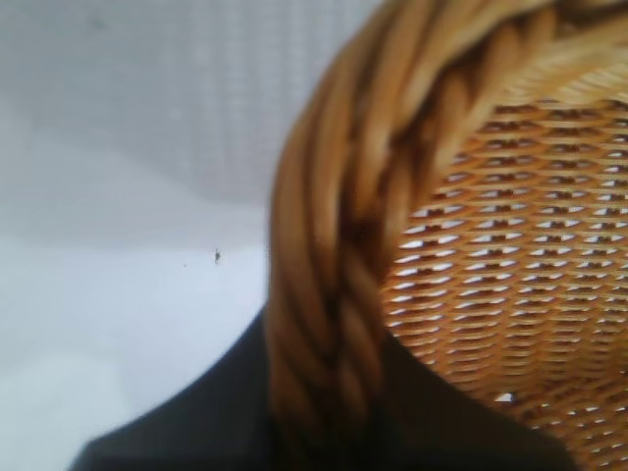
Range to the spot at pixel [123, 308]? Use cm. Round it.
24 centimetres from the camera.

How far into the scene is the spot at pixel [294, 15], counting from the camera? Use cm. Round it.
It's roughly 22 centimetres from the lens.

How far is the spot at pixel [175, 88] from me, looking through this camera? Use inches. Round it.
8 inches, roughly.

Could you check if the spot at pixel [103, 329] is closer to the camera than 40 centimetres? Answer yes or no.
Yes

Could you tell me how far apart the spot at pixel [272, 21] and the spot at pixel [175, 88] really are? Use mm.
About 50 millimetres, straight-line.

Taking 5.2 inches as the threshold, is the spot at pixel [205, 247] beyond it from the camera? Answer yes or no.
Yes

